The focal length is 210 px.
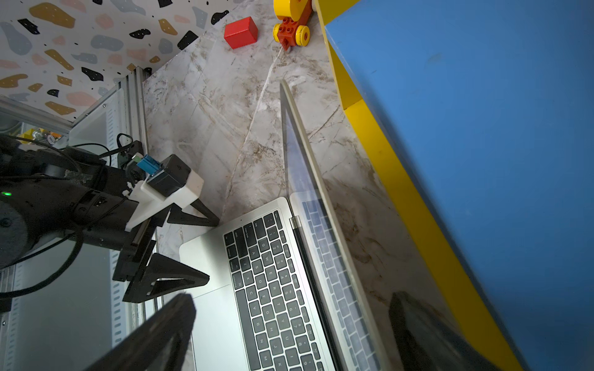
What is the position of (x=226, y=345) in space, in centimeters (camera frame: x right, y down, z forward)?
(-9.5, 21.5, 29.7)

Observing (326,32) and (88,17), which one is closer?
(326,32)

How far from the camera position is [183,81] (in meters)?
0.47

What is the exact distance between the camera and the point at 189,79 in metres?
0.46

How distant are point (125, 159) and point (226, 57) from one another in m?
0.30

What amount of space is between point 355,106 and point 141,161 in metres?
0.27

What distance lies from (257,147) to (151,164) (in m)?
0.17

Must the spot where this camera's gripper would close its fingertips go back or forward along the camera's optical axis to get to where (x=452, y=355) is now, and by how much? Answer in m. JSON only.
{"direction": "back", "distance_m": 0.034}

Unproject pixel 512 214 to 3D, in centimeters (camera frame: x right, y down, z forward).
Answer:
(11.7, 1.5, 11.1)

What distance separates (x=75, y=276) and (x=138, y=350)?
0.60 meters

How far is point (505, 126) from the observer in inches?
4.66

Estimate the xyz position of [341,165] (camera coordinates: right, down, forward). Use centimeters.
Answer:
(6.8, -2.5, 29.7)

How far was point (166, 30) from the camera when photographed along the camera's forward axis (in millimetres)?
499

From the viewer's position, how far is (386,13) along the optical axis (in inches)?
6.28

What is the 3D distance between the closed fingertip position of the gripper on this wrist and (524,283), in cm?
11.6

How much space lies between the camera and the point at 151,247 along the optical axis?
25.6 cm

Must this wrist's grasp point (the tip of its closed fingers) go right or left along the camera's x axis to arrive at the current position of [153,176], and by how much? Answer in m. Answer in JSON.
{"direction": "left", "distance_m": 0.145}

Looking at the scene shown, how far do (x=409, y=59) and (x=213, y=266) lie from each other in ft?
1.14

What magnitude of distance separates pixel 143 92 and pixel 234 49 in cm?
27.2

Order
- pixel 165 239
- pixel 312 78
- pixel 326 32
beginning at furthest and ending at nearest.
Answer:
pixel 165 239
pixel 312 78
pixel 326 32

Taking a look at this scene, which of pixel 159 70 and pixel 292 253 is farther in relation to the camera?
pixel 159 70

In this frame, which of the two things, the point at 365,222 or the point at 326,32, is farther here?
the point at 365,222

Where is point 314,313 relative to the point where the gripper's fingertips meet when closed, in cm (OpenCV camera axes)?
(2.6, 10.1, 16.6)

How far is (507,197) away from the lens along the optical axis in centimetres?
11.2

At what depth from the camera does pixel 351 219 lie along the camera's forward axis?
0.28 metres

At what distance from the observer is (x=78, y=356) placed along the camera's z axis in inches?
15.88

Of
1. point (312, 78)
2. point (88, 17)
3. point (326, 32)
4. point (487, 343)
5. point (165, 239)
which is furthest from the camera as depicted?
point (88, 17)
